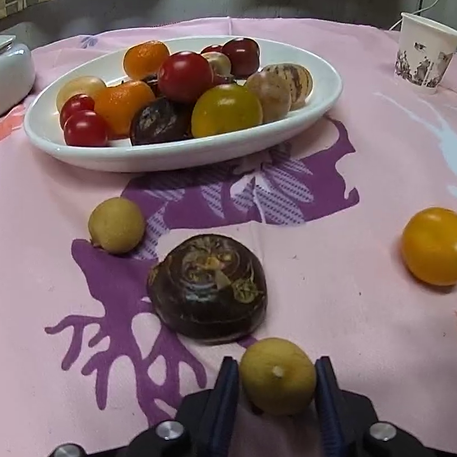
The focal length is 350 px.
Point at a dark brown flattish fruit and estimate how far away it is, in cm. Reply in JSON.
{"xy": [207, 290], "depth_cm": 11.9}
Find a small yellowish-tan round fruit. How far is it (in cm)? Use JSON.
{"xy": [278, 377], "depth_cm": 10.5}
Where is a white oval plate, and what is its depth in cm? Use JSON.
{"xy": [307, 113], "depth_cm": 18.4}
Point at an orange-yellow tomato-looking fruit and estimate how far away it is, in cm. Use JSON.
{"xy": [441, 246], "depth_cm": 14.1}
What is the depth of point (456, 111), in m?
0.295
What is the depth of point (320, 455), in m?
0.110
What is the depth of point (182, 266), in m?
0.125
